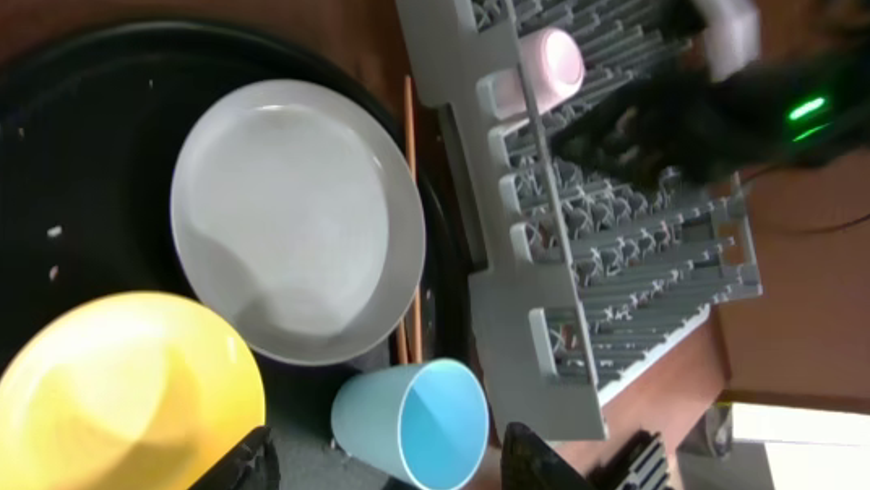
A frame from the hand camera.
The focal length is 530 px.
Query: I'm trying to figure out the layout here. Is the blue cup on the left or the right of the round black tray at column 47, row 153 in the photo?
Result: right
Query: Is the width of the blue cup larger than 6 cm? Reply YES or NO.
Result: YES
Query: relative to the round black tray at column 47, row 153, is the blue cup down or up in the photo
Result: down
